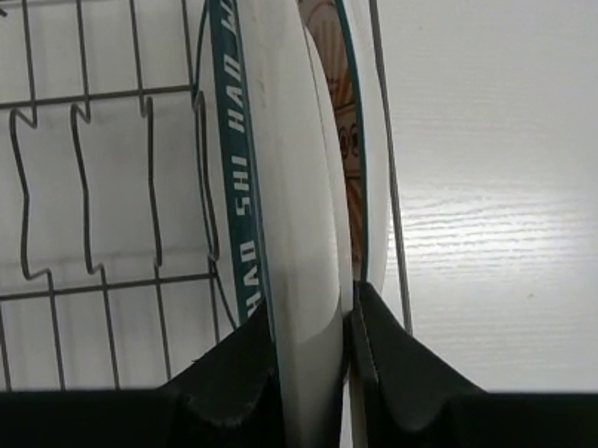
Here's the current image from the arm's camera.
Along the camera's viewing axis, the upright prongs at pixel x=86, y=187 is 0.358 metres out.
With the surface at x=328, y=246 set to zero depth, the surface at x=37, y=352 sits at 0.261 metres.
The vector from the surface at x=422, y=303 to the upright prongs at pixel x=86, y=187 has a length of 0.217 metres.
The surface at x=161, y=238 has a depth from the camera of 0.359 metres.
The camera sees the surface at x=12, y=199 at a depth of 0.360 metres.
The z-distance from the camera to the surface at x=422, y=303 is 0.365 metres.
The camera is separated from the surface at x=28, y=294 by 0.359 metres.
